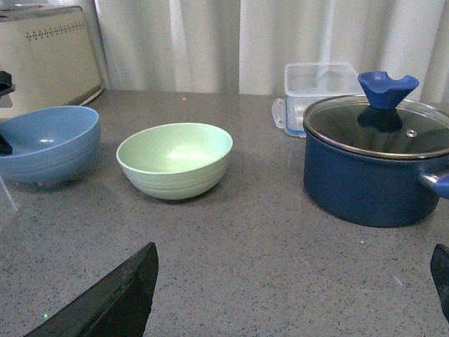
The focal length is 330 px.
Swinging the camera to the right, is the blue bowl at (57, 150) lost from view later or earlier than the middle of the current shot? Answer: earlier
Which side of centre would the blue bowl at (57, 150) appear on in a copy of this photo wrongly mirrored left-to-right twice, left or right? Answer: left
